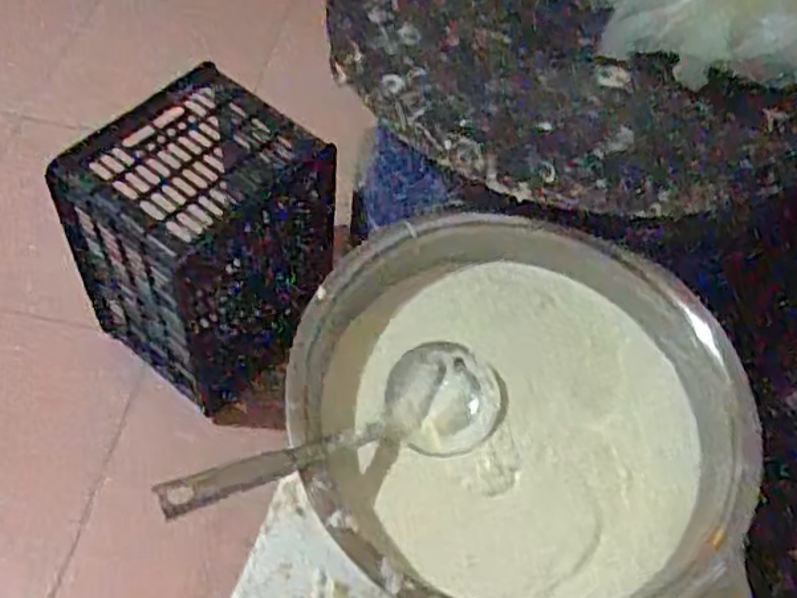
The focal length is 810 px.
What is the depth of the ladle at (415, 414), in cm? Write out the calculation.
Edge pixels: (153, 487), (504, 407)
Actual span ≈ 31.9 cm
Apparent span = √((504 - 153)² + (487 - 407)²) = 360 px
Depth = focal length · actual span / apparent span = 810 · 31.9 / 360 = 71.8 cm
